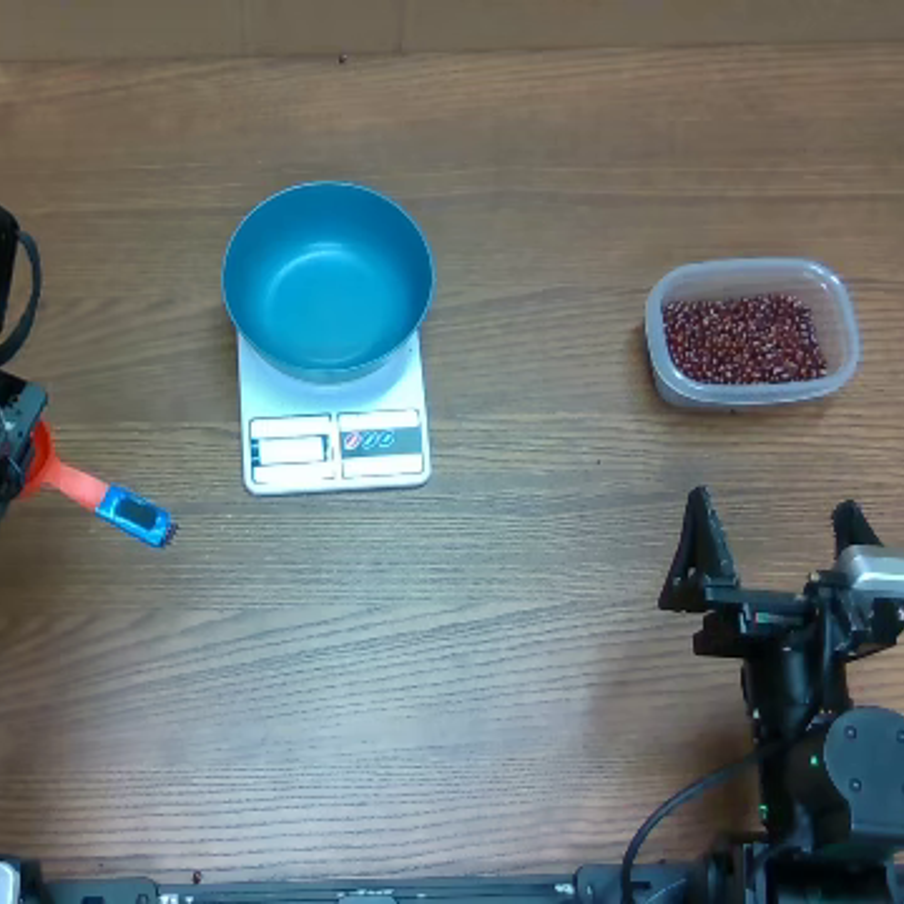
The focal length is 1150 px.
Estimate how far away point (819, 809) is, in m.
0.619
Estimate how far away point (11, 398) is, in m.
0.659
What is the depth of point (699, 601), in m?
0.700
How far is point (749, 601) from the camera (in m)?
0.686
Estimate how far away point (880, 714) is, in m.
0.598
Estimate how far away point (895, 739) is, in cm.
59.3
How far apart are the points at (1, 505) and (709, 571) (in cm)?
42.1
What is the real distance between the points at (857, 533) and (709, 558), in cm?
11.4
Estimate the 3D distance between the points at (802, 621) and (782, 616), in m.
0.012
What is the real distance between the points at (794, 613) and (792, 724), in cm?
6.5
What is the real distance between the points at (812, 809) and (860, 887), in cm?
5.5
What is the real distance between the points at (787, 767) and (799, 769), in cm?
1.7
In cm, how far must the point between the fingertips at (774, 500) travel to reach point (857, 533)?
5.3
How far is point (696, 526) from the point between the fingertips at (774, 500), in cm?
5.6
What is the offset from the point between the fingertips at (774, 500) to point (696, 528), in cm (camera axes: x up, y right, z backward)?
-1.8, -5.3, 0.6
